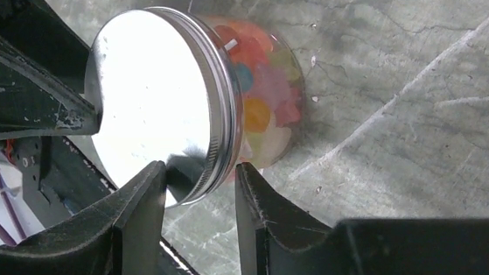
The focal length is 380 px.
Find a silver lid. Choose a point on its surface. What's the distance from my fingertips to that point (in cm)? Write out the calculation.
Where the fingertips would meet: at (201, 169), depth ≈ 14.9 cm
Silver lid: at (171, 102), depth ≈ 14.2 cm
Ahead = object depth - fingertip depth = 14.2 - 14.9 = -0.7 cm
Right of the fingertips ≈ -1.1 cm
Down from the fingertips ≈ -2.6 cm
Straight-line distance = √(ahead² + right² + down²) = √((-0.7)² + (-1.1)² + (-2.6)²) = 2.9 cm
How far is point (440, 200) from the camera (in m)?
0.15
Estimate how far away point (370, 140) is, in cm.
16.1
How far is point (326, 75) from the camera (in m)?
0.17
